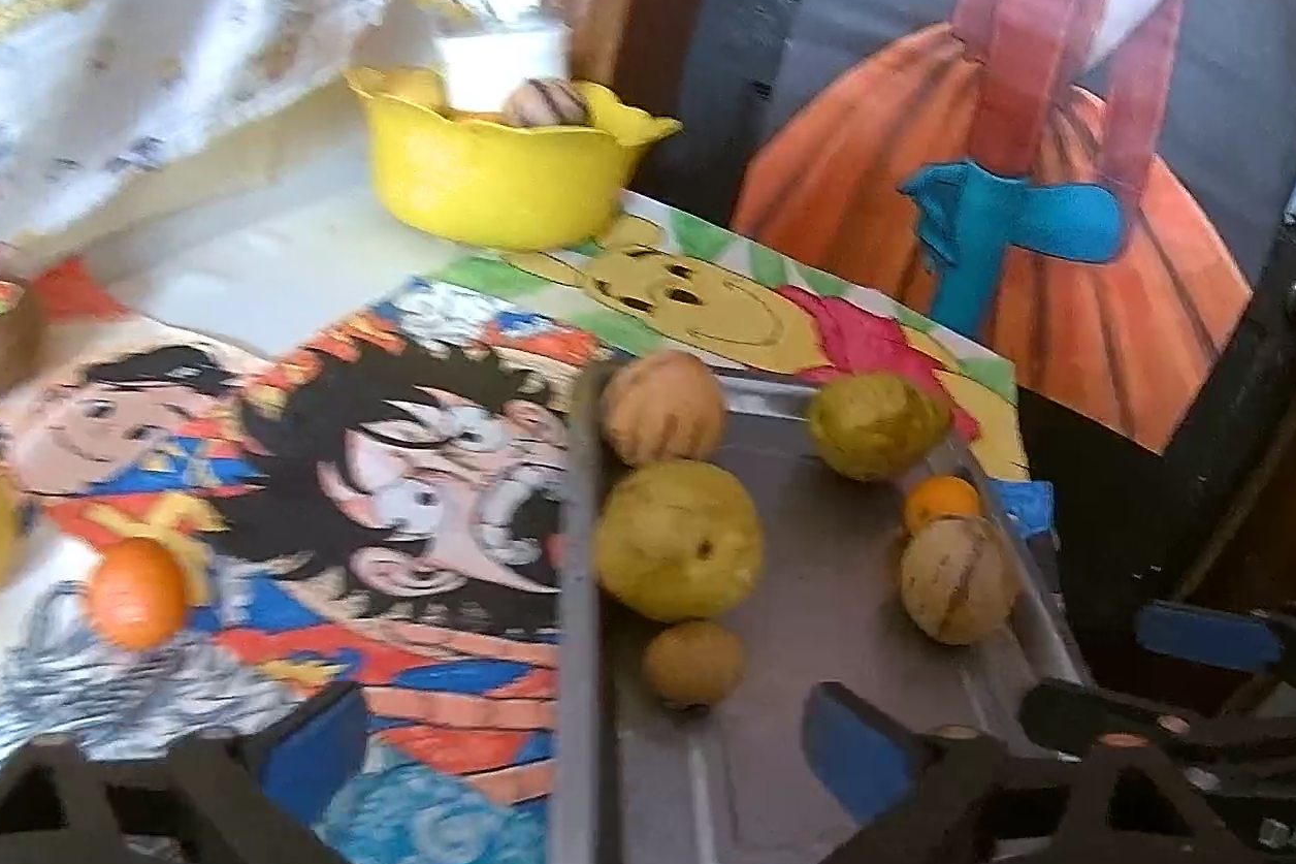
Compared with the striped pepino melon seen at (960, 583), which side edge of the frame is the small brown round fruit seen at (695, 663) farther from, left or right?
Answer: Right
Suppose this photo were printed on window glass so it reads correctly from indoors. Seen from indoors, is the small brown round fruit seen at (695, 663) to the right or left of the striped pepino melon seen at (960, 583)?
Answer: Left
